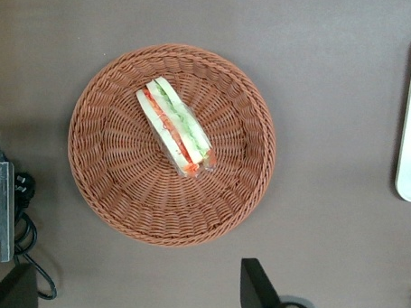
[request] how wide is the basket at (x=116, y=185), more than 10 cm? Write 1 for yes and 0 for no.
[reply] 1
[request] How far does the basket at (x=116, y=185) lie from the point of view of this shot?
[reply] 55.2 cm.
